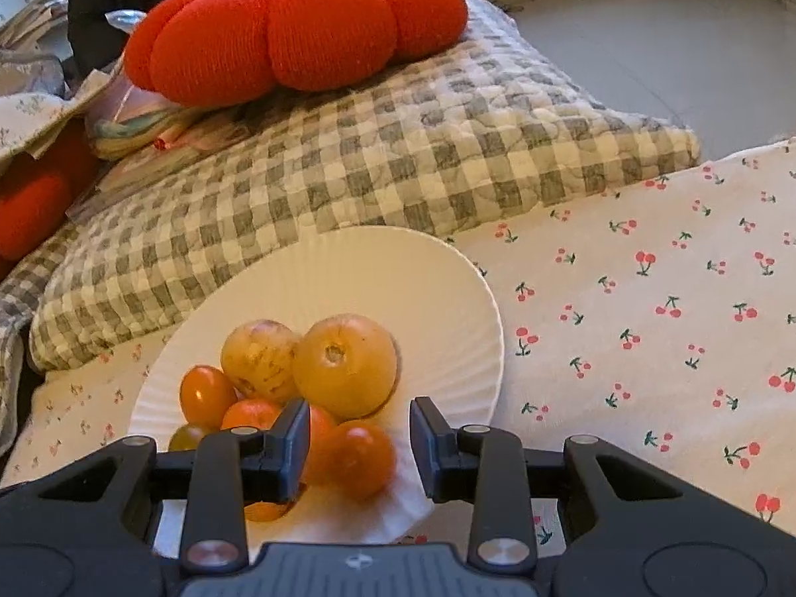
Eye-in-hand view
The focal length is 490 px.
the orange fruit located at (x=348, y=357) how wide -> 2.0 inches.
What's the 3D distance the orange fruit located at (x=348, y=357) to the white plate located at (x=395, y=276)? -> 2.5 inches.
